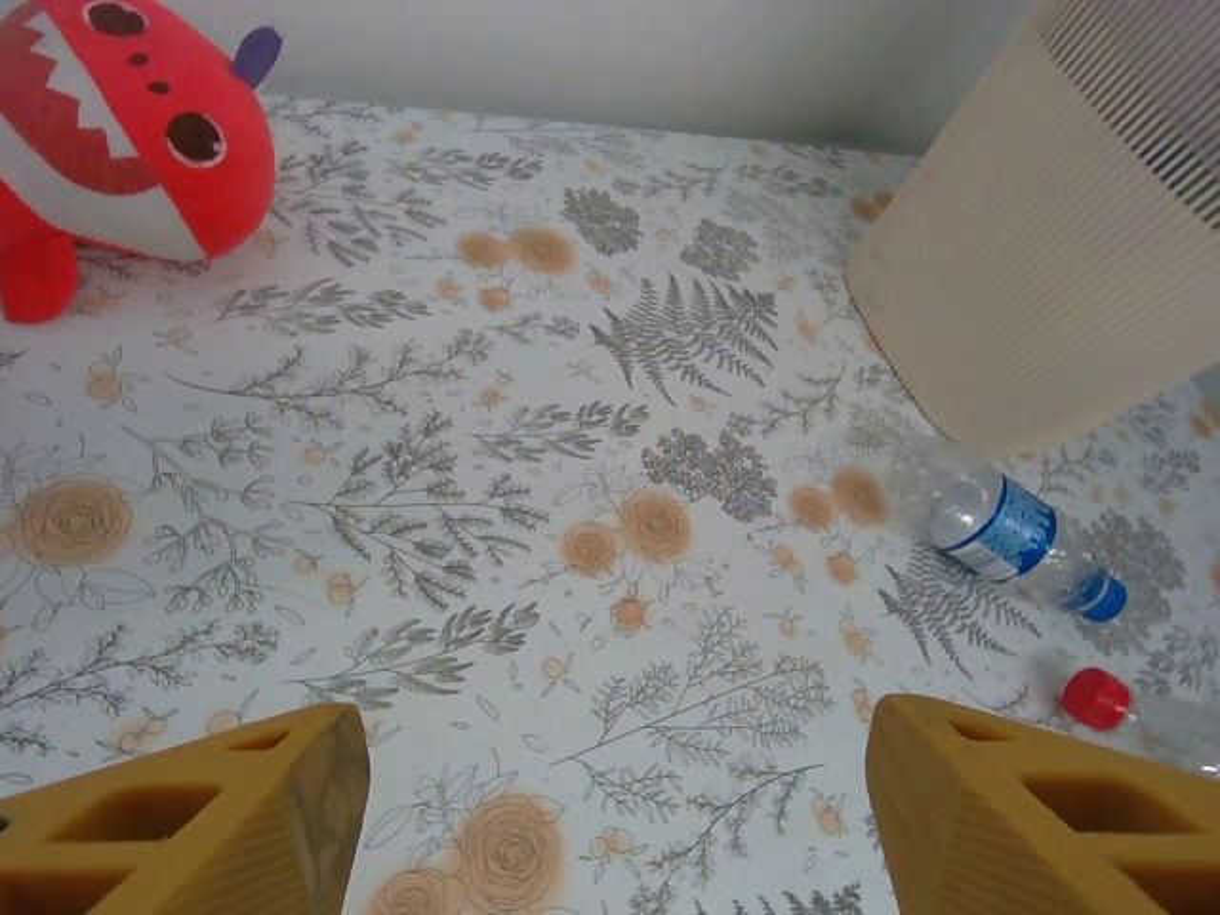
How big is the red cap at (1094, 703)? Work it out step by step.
Actual size ≈ 3.2 cm
Edge pixels: (1084, 725), (1110, 674)
Size in pixels = √((1110 − 1084)² + (725 − 674)²) = 57 px
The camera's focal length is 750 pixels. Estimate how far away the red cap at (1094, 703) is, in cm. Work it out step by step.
Depth = focal length × actual size ÷ size in pixels = 750 × 3.2 ÷ 57 = 42.1 cm
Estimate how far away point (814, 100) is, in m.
0.672
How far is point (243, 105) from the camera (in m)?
0.343
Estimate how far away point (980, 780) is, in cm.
6.8
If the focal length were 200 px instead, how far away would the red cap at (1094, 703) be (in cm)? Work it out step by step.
Depth = focal length × actual size ÷ size in pixels = 200 × 3.2 ÷ 57 = 11.2 cm
